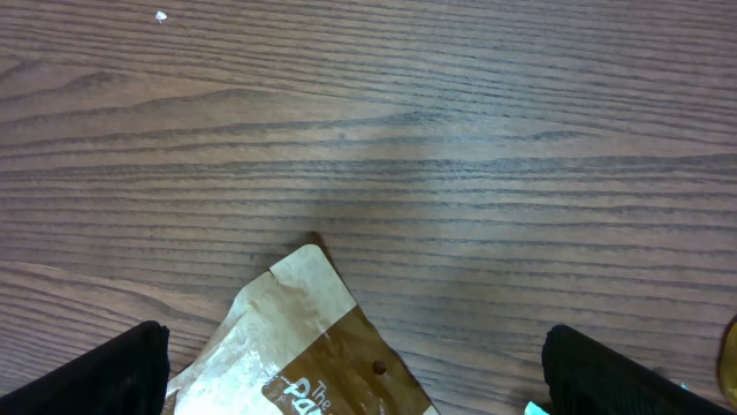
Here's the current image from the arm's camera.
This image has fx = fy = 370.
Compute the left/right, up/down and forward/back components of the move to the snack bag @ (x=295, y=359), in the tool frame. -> 35 millimeters left, 74 millimeters down and 64 millimeters forward
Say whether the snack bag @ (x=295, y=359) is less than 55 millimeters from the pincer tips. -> no
